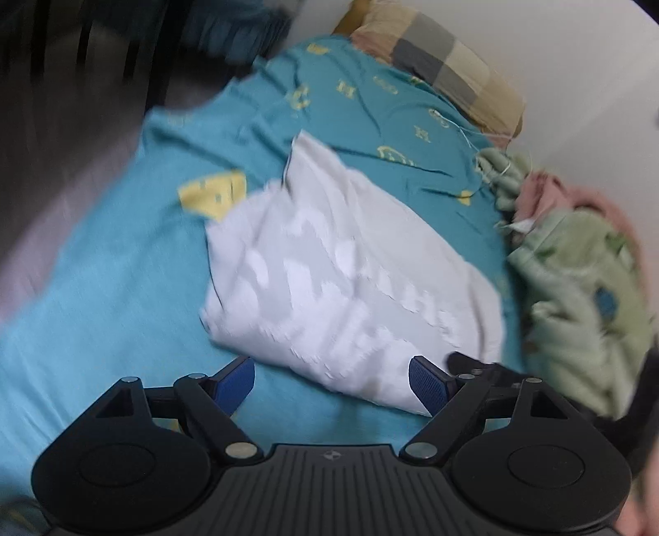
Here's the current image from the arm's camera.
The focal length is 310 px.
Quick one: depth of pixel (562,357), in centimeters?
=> 36.5cm
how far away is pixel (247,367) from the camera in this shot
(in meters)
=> 0.130m
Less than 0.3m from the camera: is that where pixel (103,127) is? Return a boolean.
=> False
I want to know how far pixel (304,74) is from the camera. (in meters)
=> 0.479m
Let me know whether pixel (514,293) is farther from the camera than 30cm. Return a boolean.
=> True
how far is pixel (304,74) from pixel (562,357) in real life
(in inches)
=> 26.1in
